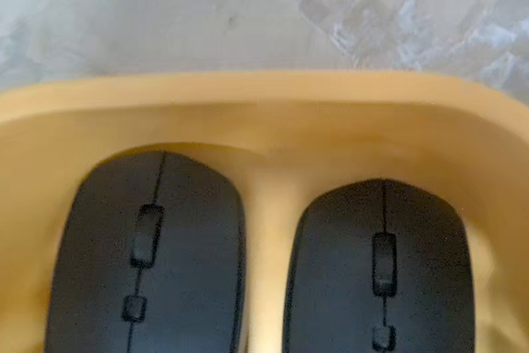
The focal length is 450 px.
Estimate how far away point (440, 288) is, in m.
0.129
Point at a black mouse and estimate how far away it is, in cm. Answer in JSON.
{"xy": [380, 314], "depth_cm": 12.7}
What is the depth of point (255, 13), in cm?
15.1
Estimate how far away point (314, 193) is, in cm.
14.9
